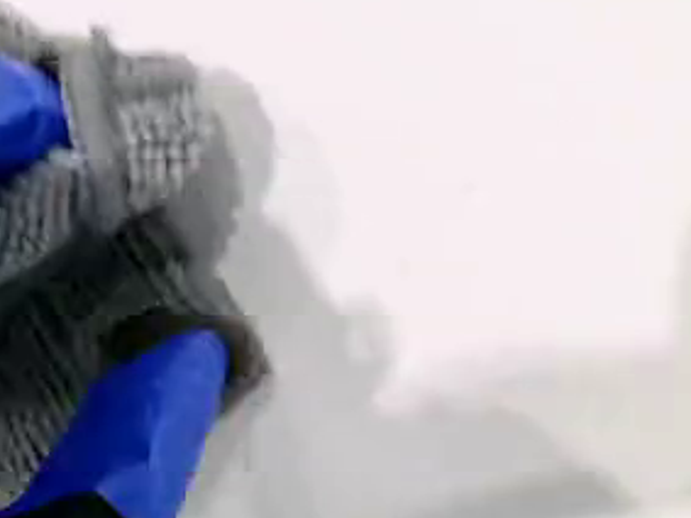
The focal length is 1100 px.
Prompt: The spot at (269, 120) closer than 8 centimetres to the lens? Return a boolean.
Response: false

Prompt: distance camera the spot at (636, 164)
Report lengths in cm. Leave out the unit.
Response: 13.5

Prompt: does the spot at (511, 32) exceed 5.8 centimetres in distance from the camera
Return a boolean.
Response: true

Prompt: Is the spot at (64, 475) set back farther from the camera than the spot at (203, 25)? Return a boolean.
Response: false

